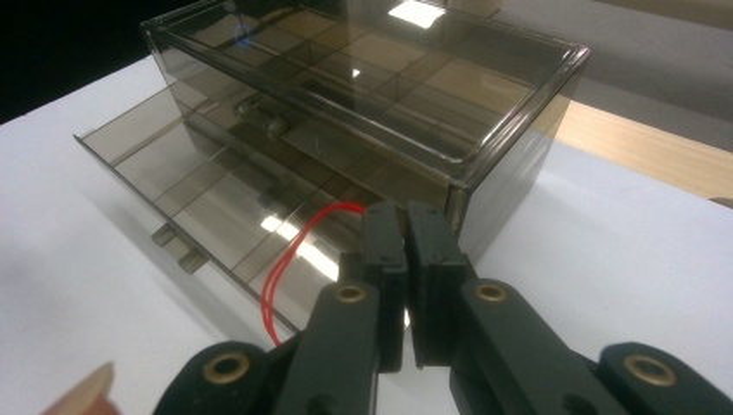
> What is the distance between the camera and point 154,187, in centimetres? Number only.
27.8
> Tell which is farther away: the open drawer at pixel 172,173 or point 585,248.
open drawer at pixel 172,173
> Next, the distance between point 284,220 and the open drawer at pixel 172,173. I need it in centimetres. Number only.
10.1
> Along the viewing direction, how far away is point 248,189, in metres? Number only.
0.274
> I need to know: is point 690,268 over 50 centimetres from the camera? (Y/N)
N
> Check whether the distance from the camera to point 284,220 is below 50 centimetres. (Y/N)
Y
